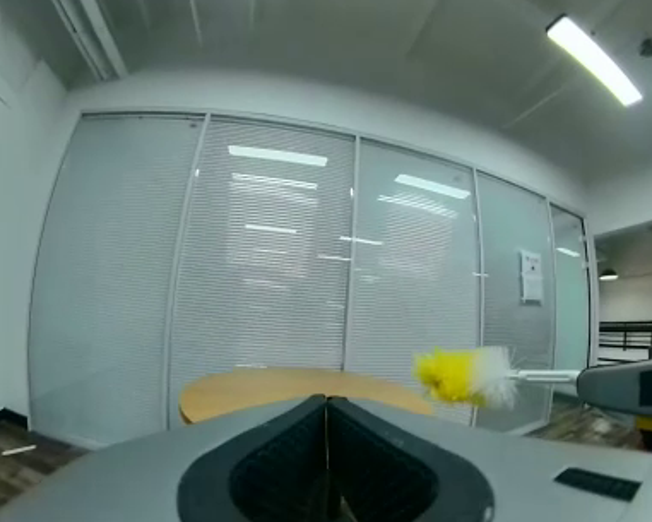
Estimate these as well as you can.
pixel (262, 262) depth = 1.47 m
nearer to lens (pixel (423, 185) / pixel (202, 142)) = pixel (202, 142)
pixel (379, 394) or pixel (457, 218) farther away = pixel (457, 218)
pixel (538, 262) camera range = 1.99 m
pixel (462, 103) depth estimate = 2.10 m
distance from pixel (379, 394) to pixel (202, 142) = 1.75 m
